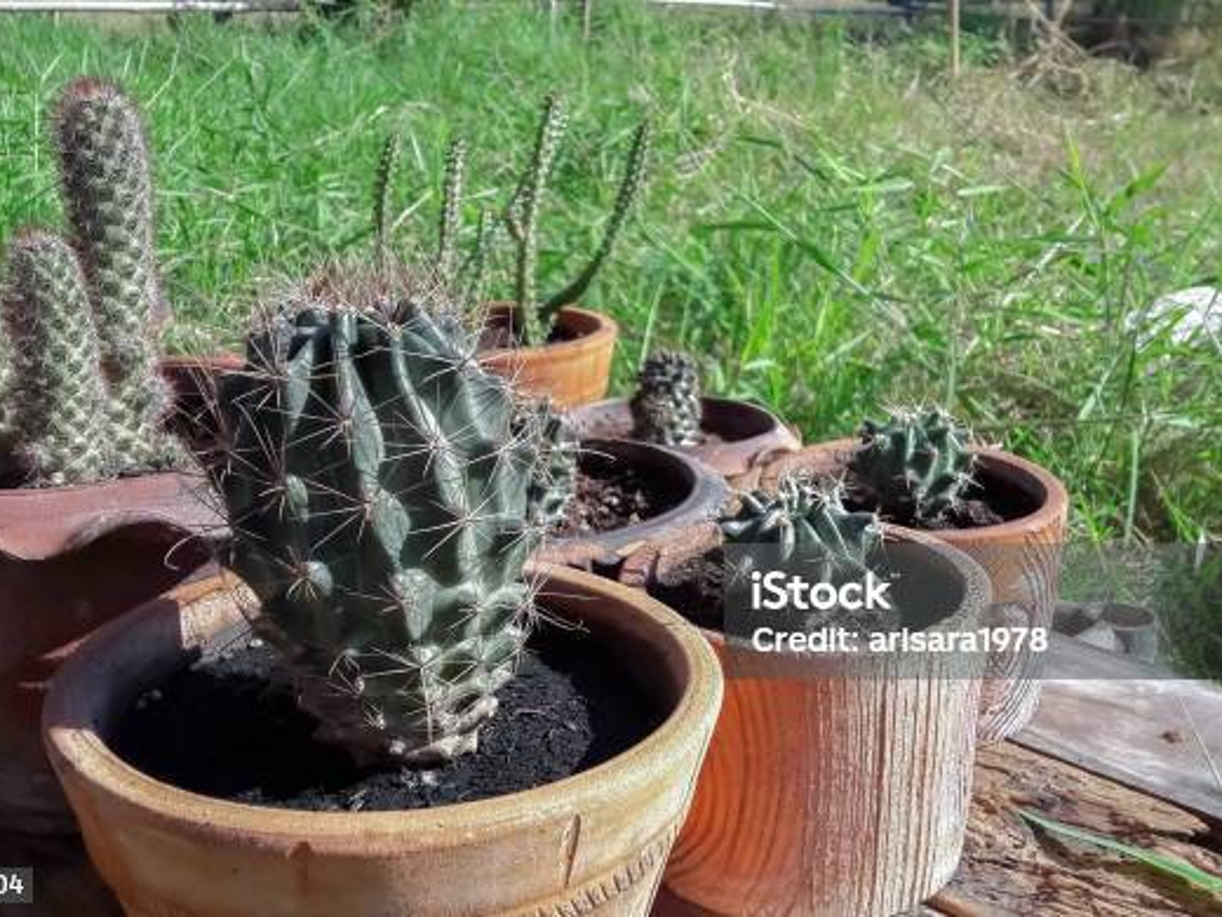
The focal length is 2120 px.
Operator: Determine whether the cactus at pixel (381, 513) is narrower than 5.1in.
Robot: Yes.
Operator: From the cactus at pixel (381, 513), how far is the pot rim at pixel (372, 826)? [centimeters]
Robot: Roughly 7.1cm.
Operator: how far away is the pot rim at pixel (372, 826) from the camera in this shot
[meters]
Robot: Roughly 0.454m.
